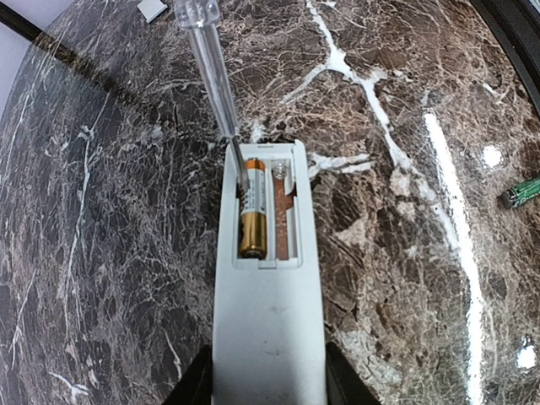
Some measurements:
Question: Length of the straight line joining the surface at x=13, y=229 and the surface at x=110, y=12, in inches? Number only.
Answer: 12.2

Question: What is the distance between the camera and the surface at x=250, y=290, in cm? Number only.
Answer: 9.1

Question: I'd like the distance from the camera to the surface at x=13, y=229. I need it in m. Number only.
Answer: 0.267

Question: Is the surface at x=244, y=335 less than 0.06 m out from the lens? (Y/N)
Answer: N

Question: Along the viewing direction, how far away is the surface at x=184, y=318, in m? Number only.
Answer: 0.158

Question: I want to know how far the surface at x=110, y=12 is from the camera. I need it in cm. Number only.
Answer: 29.5

